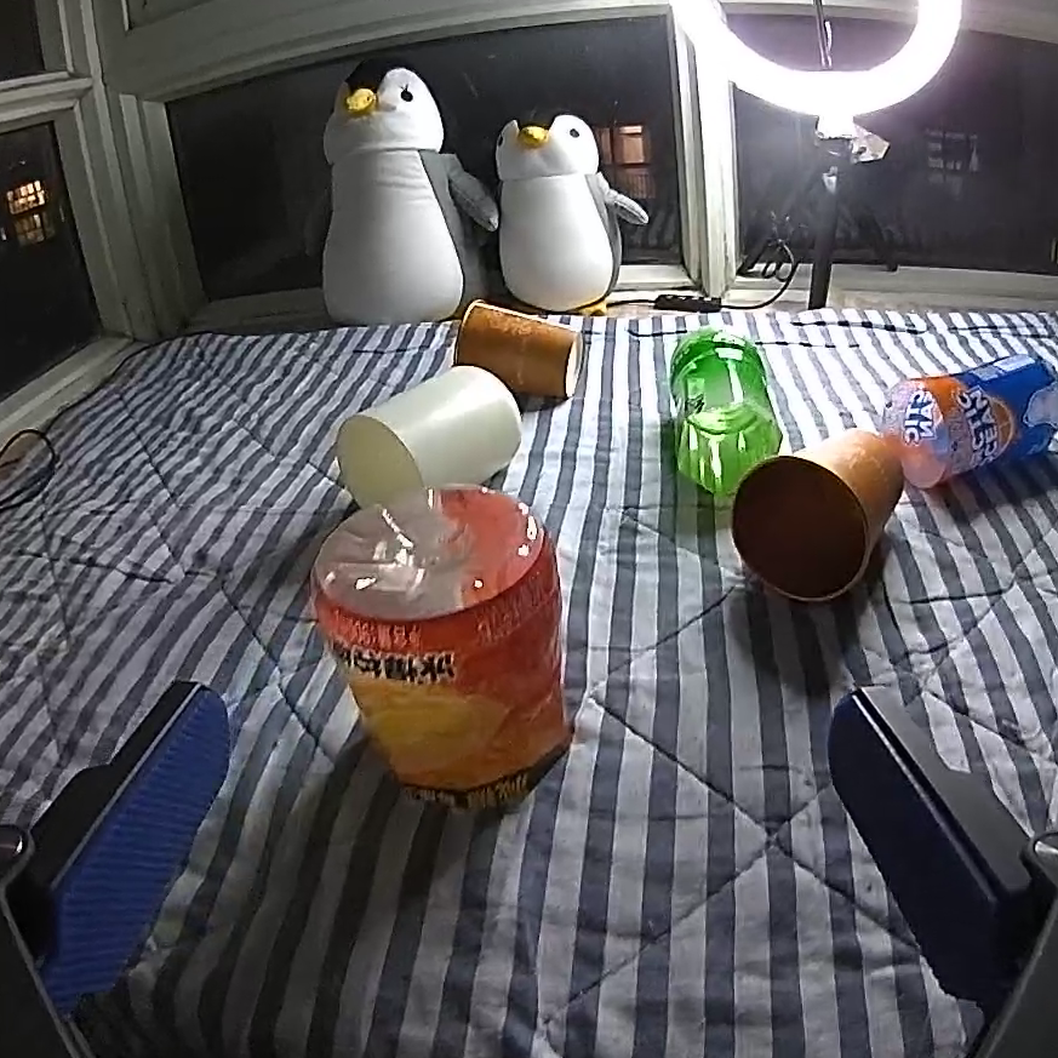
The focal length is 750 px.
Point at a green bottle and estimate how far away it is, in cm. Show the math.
Pixel: (720, 416)
Edges: (674, 414), (771, 407)
Size in pixels = sqrt((771 - 674)^2 + (414 - 407)^2) = 97 px
True size: about 5.6 cm
Distance from the camera = focal length * true size / size in pixels = 750 * 5.6 / 97 = 43.3 cm
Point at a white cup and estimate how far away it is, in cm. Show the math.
Pixel: (451, 427)
Edges: (345, 484), (515, 401)
Size in pixels = sqrt((515 - 345)^2 + (484 - 401)^2) = 189 px
True size: about 11.4 cm
Distance from the camera = focal length * true size / size in pixels = 750 * 11.4 / 189 = 45.2 cm
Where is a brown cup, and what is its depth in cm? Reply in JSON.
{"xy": [808, 514], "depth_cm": 34.8}
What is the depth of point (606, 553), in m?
0.40
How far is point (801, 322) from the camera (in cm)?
65.0
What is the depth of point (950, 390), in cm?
38.6
